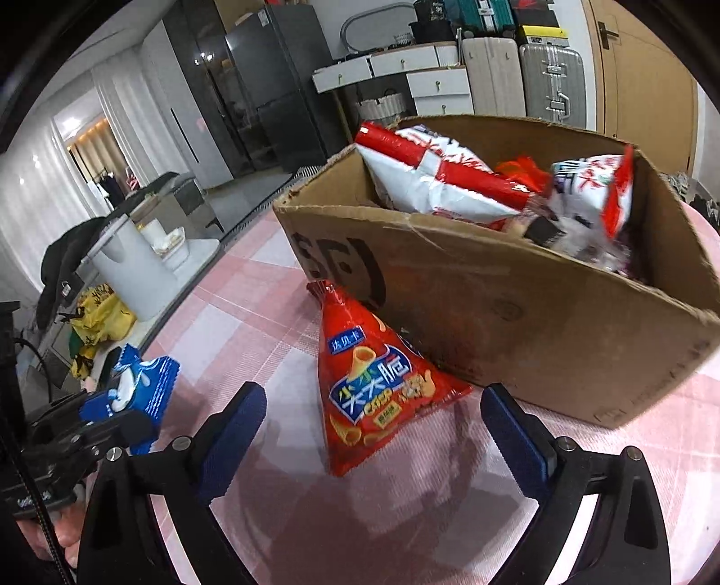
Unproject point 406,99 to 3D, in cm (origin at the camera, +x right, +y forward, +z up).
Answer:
(23.5, 149.3, 144.9)

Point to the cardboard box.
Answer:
[518,306]

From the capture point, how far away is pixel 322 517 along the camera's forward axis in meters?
0.120

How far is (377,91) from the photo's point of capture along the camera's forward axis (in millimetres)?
1633

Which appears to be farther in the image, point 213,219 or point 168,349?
point 213,219

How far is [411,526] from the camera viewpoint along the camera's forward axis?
10.8 cm

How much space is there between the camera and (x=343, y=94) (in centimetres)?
160.4

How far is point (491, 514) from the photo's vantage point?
101mm

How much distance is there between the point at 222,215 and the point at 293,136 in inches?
37.06

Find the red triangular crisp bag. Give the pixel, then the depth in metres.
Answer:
[367, 387], 0.126 metres

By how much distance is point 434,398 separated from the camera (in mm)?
138

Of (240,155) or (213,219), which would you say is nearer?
(213,219)

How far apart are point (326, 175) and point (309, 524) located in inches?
8.19

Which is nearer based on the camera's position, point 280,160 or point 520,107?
point 520,107

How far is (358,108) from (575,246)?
6.652ft

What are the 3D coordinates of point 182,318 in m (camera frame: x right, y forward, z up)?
(-0.236, 0.283, -0.011)

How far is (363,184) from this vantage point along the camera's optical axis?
179mm

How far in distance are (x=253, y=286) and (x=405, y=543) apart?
26.8 centimetres

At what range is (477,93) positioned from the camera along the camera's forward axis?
3.849 feet
